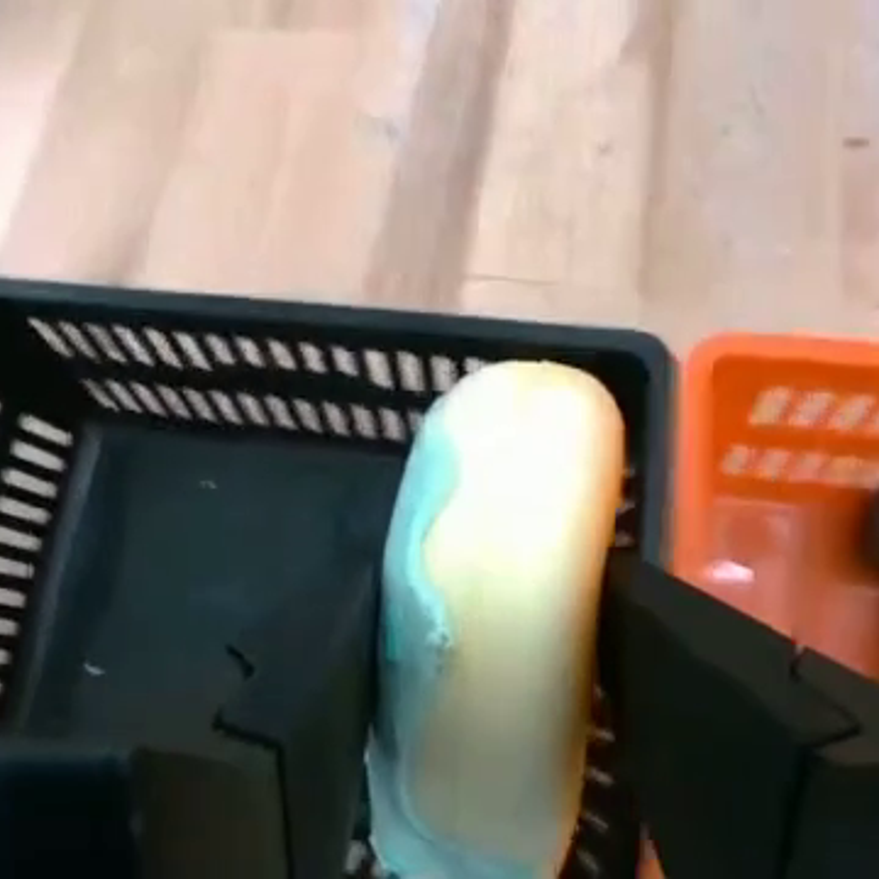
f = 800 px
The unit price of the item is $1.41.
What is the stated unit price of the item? The stated unit price is $1.41.
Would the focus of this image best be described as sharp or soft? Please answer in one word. Soft
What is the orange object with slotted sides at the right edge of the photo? It is a plastic basket.
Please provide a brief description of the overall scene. A gripper with dark jaws holds a rounded, pale yellow item with a bluish-green coating on one side above a black slotted basket. An orange basket stands beside it, and both rest on a light wood-patterned surface.
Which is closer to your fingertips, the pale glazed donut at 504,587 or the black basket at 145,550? the pale glazed donut
